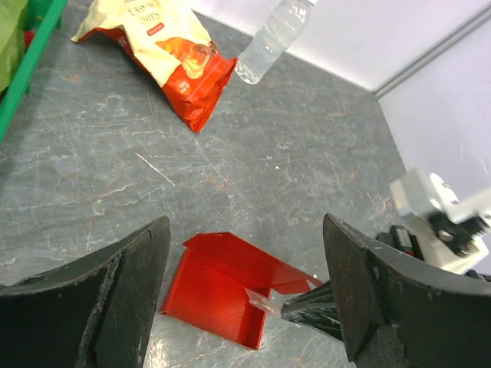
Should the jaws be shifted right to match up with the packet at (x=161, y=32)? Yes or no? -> No
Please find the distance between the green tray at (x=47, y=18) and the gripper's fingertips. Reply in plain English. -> Close to 382 mm.
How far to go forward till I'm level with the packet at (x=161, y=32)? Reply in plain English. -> It's 413 mm.
